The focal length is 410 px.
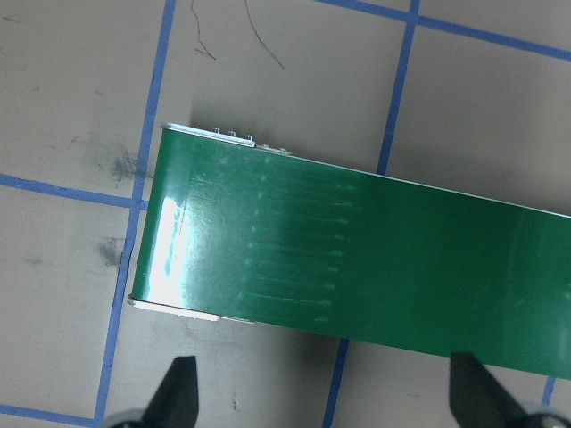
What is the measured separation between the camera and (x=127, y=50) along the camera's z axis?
1.345 feet

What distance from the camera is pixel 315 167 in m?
0.360

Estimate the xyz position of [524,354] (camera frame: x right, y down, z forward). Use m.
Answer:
(0.219, 0.134, 0.384)

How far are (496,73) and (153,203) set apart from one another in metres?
0.372

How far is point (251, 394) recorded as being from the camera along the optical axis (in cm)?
44.2

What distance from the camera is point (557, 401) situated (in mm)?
463

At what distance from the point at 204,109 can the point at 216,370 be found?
0.273m

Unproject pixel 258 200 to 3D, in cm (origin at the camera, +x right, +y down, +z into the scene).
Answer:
(-2.8, -1.0, 36.0)

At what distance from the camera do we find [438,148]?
1.430ft

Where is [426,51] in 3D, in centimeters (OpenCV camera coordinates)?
(14.1, -16.7, 42.8)

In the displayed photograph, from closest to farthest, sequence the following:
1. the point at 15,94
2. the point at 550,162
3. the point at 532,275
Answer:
the point at 532,275 < the point at 15,94 < the point at 550,162

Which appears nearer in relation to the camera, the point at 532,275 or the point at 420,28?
the point at 532,275

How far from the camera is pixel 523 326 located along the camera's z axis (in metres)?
0.383

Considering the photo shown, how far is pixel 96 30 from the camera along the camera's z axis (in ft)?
1.335

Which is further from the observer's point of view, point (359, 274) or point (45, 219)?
point (45, 219)

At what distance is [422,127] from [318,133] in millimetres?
109

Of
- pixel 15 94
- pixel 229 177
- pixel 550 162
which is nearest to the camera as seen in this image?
pixel 229 177

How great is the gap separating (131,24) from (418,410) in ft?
1.661

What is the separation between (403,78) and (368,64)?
3.9 centimetres

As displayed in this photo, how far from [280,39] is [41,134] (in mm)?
258

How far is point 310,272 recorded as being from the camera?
14.43 inches

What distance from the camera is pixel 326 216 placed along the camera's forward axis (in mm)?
364

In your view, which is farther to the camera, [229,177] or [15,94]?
[15,94]
